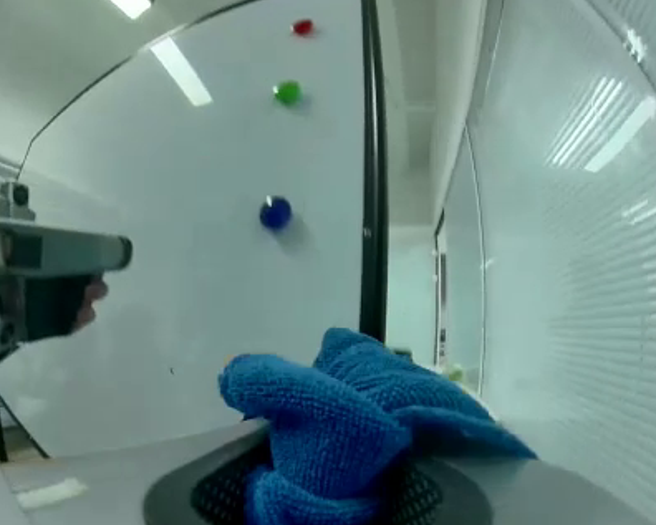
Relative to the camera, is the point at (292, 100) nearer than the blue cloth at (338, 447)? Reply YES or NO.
NO
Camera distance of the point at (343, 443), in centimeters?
6.2 cm
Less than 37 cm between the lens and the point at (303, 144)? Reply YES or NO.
YES
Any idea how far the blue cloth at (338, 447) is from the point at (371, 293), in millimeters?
136 mm
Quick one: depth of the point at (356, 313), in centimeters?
19.1 cm
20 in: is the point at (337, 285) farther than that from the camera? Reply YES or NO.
NO
